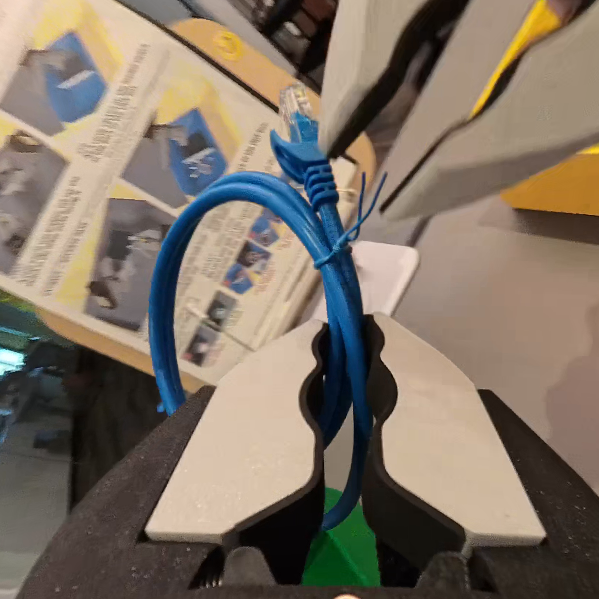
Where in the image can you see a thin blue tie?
[332, 253]

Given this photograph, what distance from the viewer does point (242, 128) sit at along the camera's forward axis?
432 mm

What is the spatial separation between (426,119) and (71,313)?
0.57 meters

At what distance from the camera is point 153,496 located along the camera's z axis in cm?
6.9

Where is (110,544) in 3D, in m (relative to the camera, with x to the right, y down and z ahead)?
(-0.029, 0.039, 0.061)

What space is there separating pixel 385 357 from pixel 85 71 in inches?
17.41

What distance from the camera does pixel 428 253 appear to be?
1.652 feet

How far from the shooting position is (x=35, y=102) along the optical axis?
0.42 metres

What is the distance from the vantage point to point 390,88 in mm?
94

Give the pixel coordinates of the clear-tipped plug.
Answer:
(297, 119)

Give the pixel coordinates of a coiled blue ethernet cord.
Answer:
[342, 285]

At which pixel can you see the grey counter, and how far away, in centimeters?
(591, 336), 29.4 centimeters

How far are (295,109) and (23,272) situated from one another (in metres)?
0.38

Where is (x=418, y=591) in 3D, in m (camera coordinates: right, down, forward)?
(0.016, 0.039, 0.046)

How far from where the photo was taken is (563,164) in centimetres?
29.5

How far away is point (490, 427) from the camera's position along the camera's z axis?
7.6cm

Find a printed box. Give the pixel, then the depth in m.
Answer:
(63, 165), 0.417 m

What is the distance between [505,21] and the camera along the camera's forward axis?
0.60 meters
